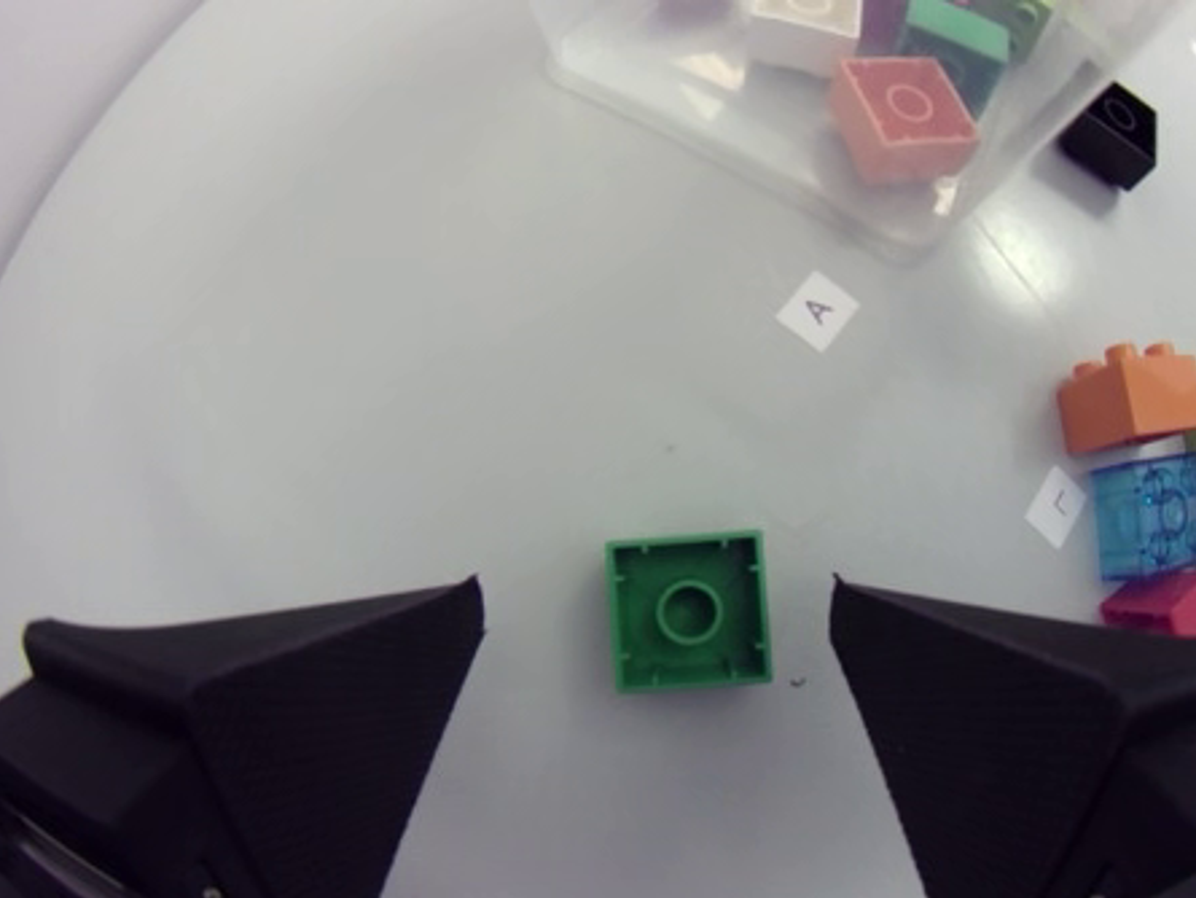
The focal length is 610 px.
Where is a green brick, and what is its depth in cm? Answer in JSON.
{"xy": [689, 614], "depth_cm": 12.2}
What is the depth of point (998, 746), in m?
0.055
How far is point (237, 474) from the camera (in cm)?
15.3
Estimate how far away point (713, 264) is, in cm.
15.5
